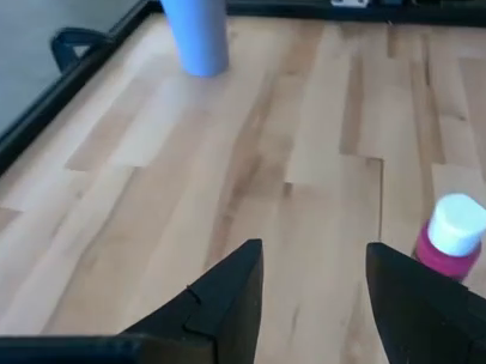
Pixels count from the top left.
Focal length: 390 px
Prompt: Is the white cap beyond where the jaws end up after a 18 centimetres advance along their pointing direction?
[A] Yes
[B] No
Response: B

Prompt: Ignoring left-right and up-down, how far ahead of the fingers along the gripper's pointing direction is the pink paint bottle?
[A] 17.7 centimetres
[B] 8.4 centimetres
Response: B

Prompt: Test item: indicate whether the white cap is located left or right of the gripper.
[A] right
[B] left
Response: A

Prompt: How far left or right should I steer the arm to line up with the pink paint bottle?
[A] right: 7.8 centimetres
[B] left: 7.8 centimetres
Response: A

